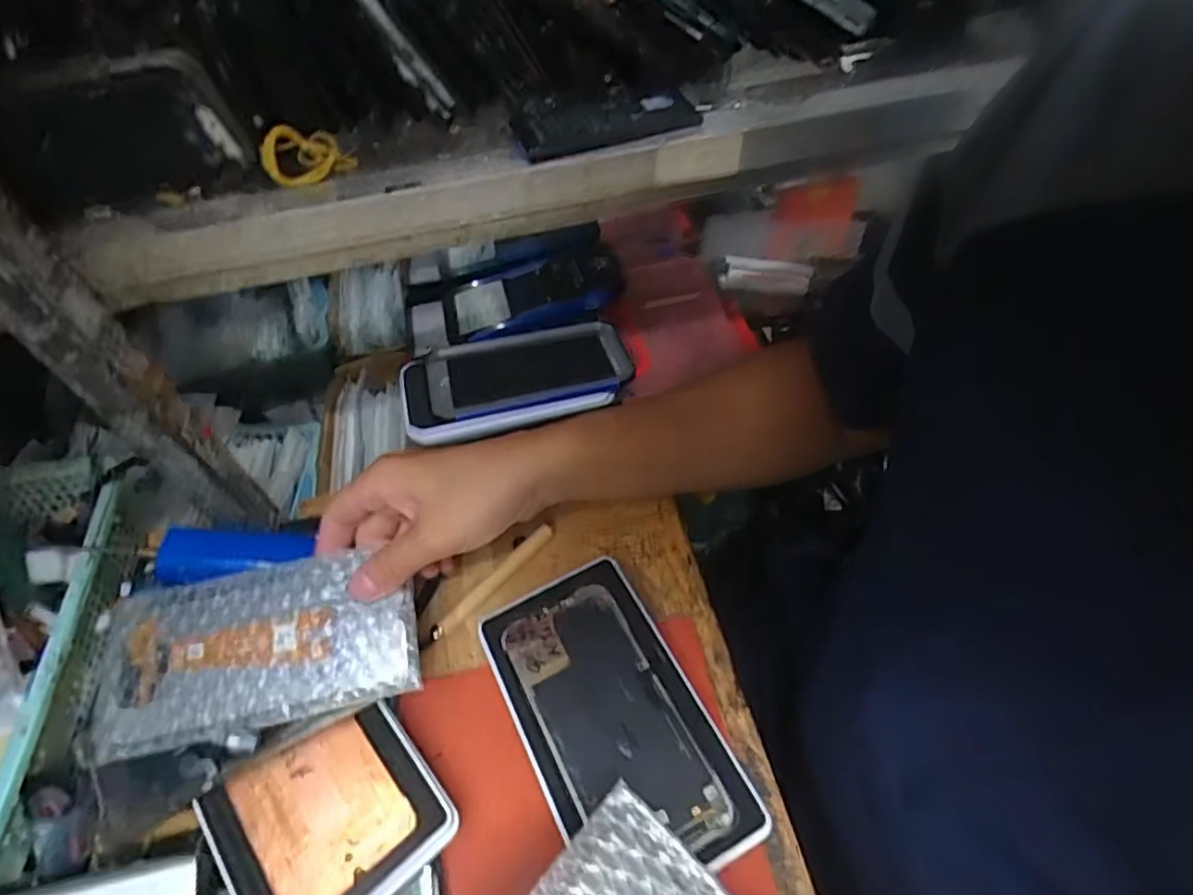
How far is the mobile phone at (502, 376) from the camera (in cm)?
56.6
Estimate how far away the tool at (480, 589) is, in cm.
44.1
